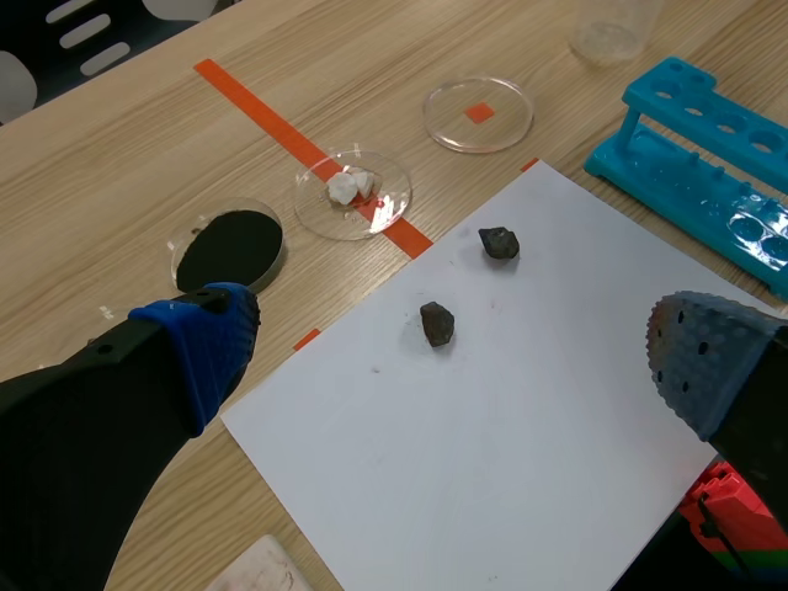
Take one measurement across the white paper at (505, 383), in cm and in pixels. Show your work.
True size ≈ 25.1 cm
Opposite edges: (410, 263), (639, 550)
Size in the image = √((639 − 410)² + (550 − 263)²) = 367 px
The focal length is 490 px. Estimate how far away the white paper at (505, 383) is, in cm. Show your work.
Depth = focal length × true size ÷ size in the image = 490 × 25.1 ÷ 367 = 33.5 cm
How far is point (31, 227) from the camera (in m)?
0.446
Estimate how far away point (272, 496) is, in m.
0.320
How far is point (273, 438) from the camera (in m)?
0.337
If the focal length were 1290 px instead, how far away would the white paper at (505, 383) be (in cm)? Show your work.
Depth = focal length × true size ÷ size in the image = 1290 × 25.1 ÷ 367 = 88.2 cm
